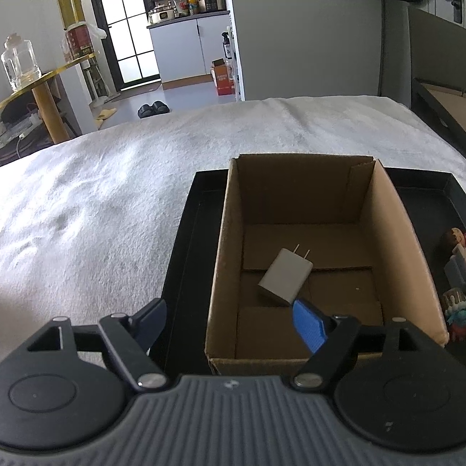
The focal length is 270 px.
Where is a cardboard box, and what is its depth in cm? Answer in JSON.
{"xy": [337, 206], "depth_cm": 26.8}
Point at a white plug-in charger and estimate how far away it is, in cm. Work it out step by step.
Position in the image: (282, 282)
Endpoints: (272, 263), (304, 282)
Size in the image = √((304 - 272)² + (282 - 263)²) = 37 px
Real size ≈ 3.4 cm
Distance = focal length · real size / size in the image = 270 · 3.4 / 37 = 24.8 cm
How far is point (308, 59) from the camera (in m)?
1.195
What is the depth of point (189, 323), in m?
0.233
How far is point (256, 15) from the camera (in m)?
1.013
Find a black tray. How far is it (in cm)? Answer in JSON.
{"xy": [435, 201], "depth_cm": 29.8}
